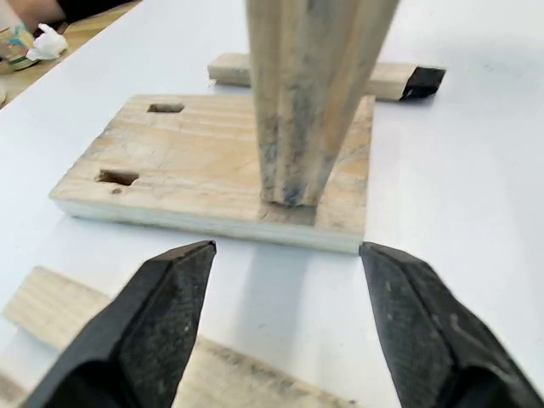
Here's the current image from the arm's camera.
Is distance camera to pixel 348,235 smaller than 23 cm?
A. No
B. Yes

B

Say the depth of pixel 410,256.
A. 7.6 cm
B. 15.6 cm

A

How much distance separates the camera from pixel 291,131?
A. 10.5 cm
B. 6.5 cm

A

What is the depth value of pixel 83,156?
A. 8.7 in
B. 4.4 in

A

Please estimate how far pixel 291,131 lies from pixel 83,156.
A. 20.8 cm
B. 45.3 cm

A

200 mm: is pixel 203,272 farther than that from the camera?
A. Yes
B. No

B

